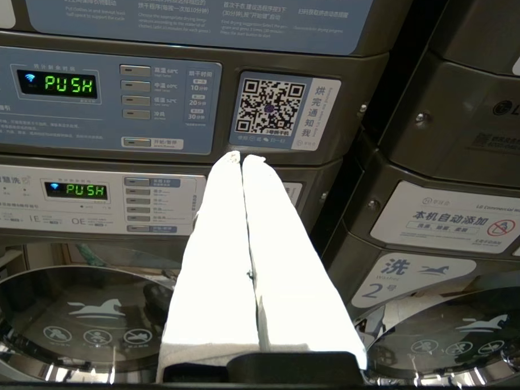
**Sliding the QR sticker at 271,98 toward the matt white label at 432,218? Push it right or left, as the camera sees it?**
right

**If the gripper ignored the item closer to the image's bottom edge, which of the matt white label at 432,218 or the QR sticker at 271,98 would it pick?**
the QR sticker

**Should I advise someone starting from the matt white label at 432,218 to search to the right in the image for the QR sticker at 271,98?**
no

